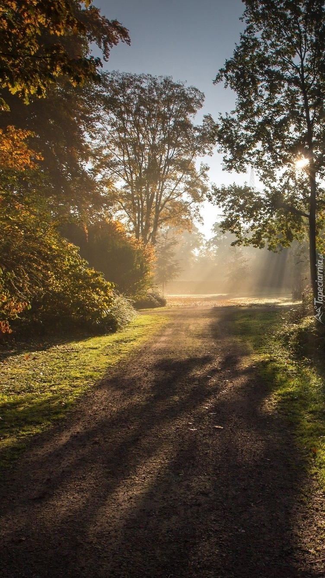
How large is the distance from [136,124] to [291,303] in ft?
55.9

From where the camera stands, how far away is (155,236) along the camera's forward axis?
34.3 metres

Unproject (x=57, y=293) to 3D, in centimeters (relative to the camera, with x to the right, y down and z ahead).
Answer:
(-335, 16, 1205)

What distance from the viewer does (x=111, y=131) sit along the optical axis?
28766 mm

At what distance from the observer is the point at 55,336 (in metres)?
11.2

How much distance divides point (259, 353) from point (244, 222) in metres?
7.02

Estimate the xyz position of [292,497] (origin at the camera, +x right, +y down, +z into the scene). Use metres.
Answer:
(1.12, 1.80, 3.27)

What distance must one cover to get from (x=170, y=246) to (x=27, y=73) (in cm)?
5517

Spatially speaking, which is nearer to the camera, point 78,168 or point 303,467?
point 303,467

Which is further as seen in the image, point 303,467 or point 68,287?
point 68,287

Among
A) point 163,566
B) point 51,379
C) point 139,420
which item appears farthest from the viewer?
point 51,379

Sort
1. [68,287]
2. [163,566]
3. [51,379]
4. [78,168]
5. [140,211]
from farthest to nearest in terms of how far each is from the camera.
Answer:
1. [140,211]
2. [78,168]
3. [68,287]
4. [51,379]
5. [163,566]

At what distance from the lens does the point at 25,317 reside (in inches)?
436

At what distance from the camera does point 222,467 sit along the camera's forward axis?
12.5ft

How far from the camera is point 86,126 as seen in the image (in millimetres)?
19250

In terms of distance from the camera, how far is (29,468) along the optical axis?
3883 mm

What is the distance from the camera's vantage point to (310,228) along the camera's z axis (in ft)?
44.7

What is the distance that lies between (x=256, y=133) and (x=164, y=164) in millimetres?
17567

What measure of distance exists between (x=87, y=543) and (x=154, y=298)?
1018 inches

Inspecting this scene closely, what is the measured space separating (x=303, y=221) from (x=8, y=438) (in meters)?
13.5

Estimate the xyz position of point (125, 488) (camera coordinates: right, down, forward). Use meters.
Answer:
(-0.34, 1.81, 3.45)

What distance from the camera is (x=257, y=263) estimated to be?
70.2 metres

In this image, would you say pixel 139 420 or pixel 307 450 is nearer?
pixel 307 450
